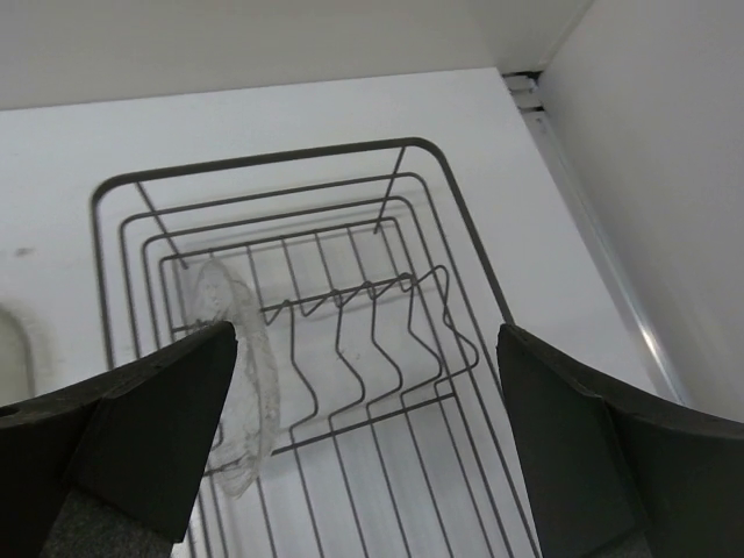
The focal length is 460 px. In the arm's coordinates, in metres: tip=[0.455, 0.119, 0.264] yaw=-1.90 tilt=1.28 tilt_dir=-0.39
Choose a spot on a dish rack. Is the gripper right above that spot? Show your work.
Dish rack: pixel (258, 159)
Spot straight below the gripper: (323, 416)
Gap right in the image ≈ -0.060 m
Gap up in the image ≈ 0.160 m
Image right, in the arm's axes = (cos(yaw), sin(yaw)) = (cos(-1.90), sin(-1.90)) = (-0.323, -0.946)
Image up, in the arm's axes = (-sin(yaw), cos(yaw)) = (0.946, -0.323)
Move = gap right × image right + gap up × image up = -0.060 × (-0.323, -0.946) + 0.160 × (0.946, -0.323) = (0.171, 0.005) m
New position = tip + move = (0.455, 0.119) + (0.171, 0.005) = (0.626, 0.124) m
Distance to move = √(0.171² + 0.005²) = 0.171 m
Lined up (within 0.02 m)? 0.171 ≥ 0.02, so no
